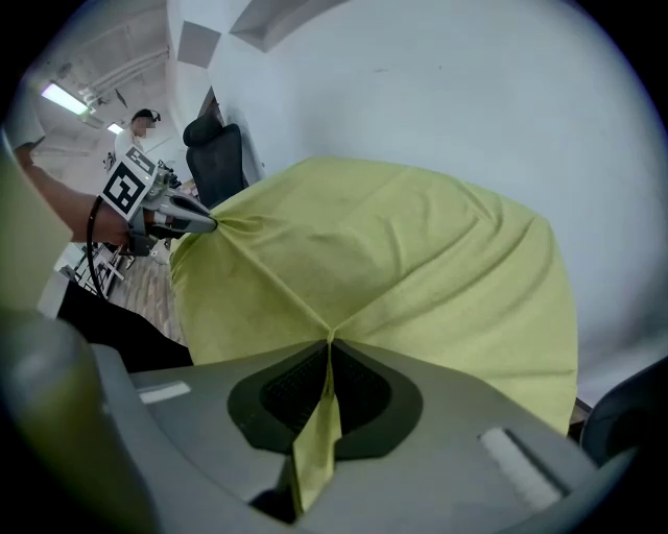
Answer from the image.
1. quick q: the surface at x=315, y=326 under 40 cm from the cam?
yes
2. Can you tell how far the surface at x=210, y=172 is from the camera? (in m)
0.717 m
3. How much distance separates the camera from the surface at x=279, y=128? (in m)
0.652 m
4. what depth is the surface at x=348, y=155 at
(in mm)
574 mm
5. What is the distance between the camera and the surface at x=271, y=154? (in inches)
28.2 in
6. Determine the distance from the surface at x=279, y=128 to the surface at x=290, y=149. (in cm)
13.4 cm
